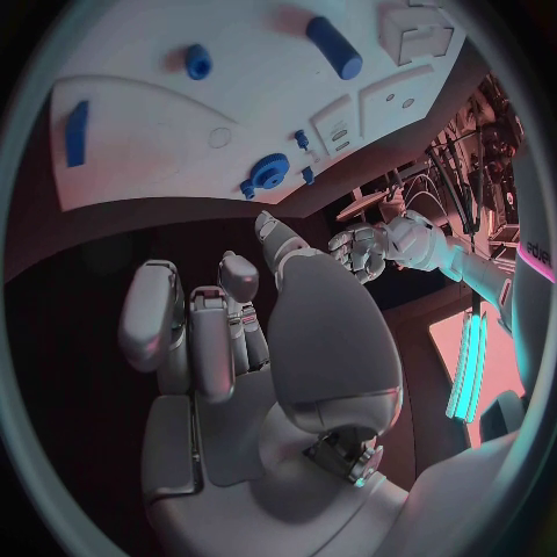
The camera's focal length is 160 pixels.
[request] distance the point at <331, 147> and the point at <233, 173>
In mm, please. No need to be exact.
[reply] 157 millimeters.
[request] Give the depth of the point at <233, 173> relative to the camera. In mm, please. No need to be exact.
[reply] 195 millimeters.
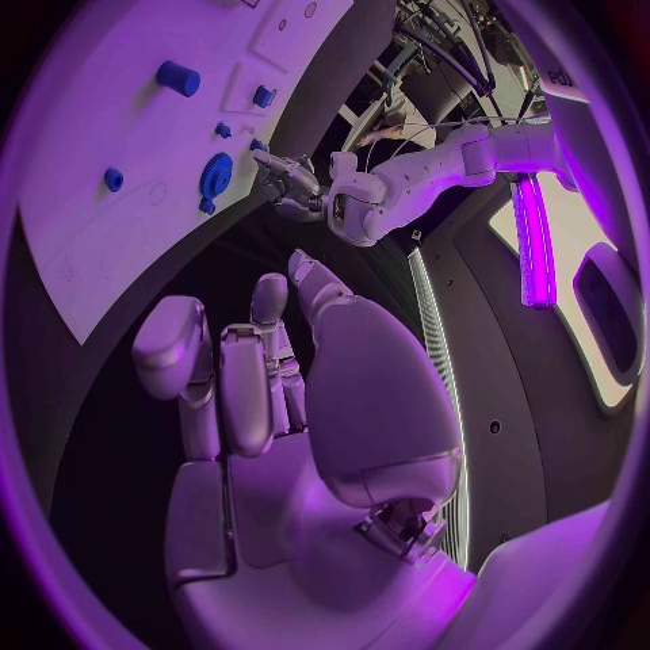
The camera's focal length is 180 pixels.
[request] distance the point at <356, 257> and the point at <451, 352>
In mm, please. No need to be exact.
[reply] 1167 millimeters.
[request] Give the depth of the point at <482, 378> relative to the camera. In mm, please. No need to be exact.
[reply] 1101 millimeters.
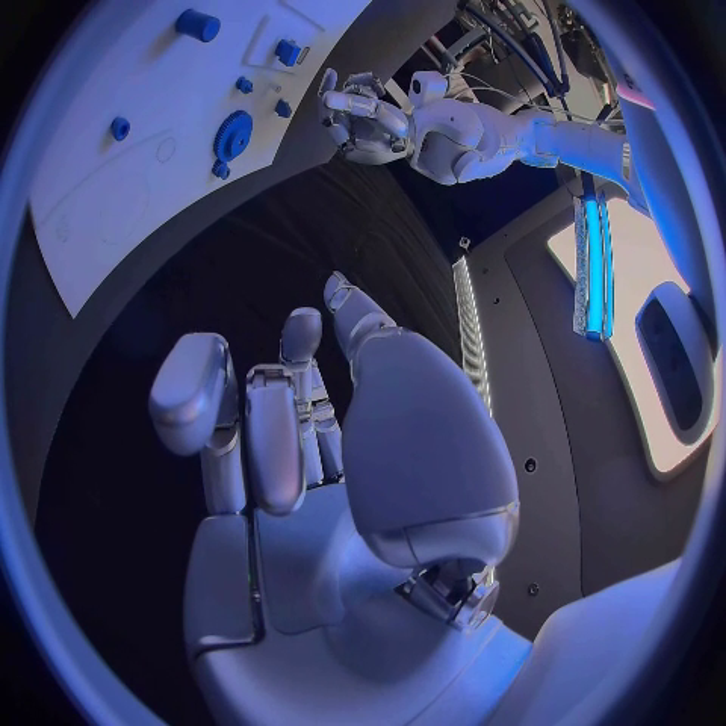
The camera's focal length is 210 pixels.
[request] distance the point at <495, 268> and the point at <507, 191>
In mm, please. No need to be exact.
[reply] 971 millimeters.
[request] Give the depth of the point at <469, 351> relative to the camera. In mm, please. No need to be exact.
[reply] 1867 millimeters.
